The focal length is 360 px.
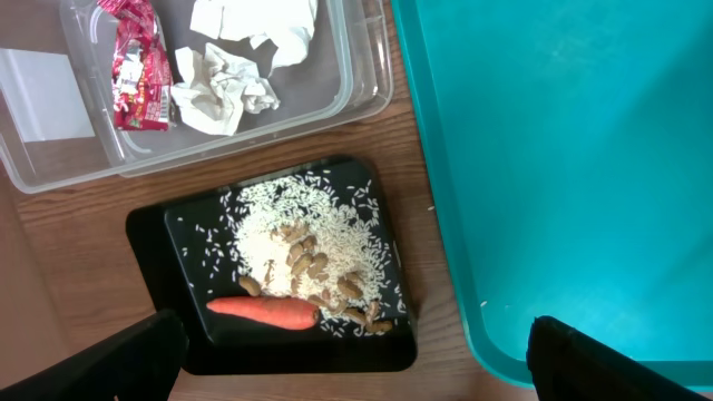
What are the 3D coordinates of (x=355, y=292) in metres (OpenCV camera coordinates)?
(-0.002, 0.082, 0.329)

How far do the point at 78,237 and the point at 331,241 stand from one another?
35.7cm

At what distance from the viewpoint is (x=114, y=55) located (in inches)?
12.80

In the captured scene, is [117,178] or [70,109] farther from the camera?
[117,178]

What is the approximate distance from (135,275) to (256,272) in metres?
0.185

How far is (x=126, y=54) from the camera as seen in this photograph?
0.321 meters

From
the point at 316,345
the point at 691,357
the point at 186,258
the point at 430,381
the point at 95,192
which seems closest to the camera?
the point at 691,357

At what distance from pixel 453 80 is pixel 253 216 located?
220 millimetres

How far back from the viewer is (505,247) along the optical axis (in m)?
0.285

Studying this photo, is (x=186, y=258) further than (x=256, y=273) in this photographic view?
Yes

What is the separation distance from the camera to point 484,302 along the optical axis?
0.302 m

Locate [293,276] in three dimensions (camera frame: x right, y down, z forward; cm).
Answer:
(-6.0, 7.1, 34.1)

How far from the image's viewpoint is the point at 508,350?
0.998 ft

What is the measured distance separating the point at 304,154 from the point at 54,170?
0.747 feet

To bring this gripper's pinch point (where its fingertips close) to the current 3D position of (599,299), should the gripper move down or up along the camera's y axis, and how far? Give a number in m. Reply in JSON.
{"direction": "down", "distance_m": 0.040}

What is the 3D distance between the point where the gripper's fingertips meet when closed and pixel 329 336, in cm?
28.4

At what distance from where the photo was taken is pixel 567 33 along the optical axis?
0.783 feet

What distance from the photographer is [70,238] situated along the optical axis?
1.522 feet

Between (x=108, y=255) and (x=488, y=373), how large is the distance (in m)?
0.453

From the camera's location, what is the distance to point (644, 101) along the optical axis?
23.4cm

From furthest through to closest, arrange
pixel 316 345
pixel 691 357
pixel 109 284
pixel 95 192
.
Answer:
pixel 109 284 → pixel 95 192 → pixel 316 345 → pixel 691 357

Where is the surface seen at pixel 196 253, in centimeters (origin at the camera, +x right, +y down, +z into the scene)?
(-17.5, 5.6, 39.2)

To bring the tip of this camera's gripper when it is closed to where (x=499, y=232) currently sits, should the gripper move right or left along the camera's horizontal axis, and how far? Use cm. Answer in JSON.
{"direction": "right", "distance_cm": 11.2}

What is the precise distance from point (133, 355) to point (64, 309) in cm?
57.7

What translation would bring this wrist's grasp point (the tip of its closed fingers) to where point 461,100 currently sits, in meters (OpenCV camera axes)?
(0.079, -0.109, 0.175)

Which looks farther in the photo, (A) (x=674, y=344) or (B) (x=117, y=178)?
(B) (x=117, y=178)

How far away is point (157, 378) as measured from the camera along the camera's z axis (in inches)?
3.30
